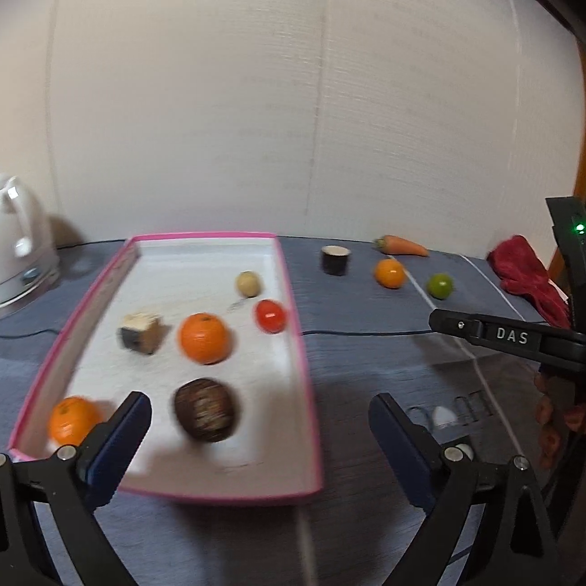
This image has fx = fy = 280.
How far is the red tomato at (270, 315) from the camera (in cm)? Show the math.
Real span ~ 2.8 cm
Edge pixels: (270, 299), (270, 333)
Span in the image = 333 - 299 = 34 px
Distance = focal length * real span / span in the image = 280 * 2.8 / 34 = 23.1 cm
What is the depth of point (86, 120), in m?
0.258
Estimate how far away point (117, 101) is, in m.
0.251
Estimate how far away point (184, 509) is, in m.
0.123
